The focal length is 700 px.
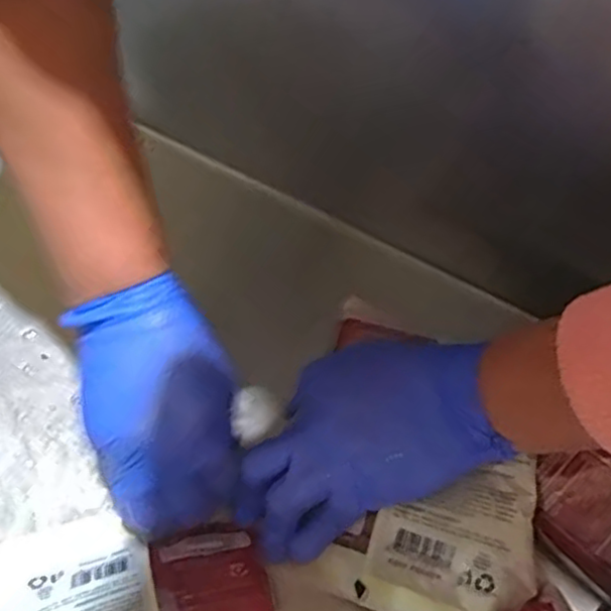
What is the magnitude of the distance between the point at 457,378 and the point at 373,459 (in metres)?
0.056

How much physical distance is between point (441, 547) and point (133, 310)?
0.626 feet

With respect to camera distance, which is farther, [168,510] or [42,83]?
[168,510]

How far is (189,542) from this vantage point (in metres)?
0.359

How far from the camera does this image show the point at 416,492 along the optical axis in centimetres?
34.5

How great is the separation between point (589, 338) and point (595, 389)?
2.2 centimetres

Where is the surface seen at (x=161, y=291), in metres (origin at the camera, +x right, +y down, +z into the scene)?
(-0.069, -0.005, 0.337)

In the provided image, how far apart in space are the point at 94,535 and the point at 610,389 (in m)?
0.269

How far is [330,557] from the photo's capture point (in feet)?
1.177

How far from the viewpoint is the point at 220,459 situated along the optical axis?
0.330m

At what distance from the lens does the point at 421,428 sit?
337mm

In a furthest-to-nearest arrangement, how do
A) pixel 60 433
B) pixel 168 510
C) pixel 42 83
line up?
pixel 60 433
pixel 168 510
pixel 42 83

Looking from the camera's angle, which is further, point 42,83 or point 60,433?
point 60,433

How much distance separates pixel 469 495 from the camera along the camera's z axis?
1.151 feet

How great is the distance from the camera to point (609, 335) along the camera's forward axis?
28.3cm

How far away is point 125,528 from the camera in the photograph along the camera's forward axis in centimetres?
37.3

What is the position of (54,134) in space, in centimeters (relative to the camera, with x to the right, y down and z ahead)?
(-10.5, -7.0, 30.2)

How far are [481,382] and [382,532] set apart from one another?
0.094 metres

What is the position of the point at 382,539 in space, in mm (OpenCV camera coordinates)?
(39, 121, 350)

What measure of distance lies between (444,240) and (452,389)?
7.14 inches

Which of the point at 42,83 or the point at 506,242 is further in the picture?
the point at 506,242

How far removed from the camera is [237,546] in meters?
0.358

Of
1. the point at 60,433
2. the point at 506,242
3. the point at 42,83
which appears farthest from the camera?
the point at 506,242
